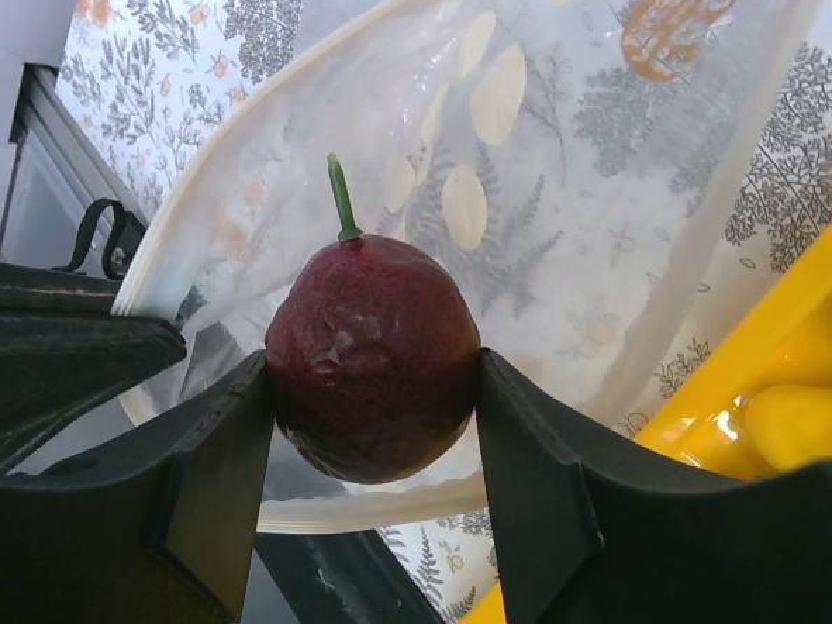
Q1. If this photo were flipped horizontally, left to right, would the dark purple fruit @ x=373, y=345 be on the right or left side of the yellow fruit @ x=786, y=416?
A1. right

Q2. Going to the yellow fruit @ x=786, y=416 after the dark purple fruit @ x=373, y=345, would the gripper head right or left?
A2. right

Q3. If the dark purple fruit @ x=373, y=345 and the yellow fruit @ x=786, y=416 were slid sideways until both sat on one line of sight from the camera, which would block the view of the other, the dark purple fruit @ x=373, y=345 or the yellow fruit @ x=786, y=416?
A3. the dark purple fruit

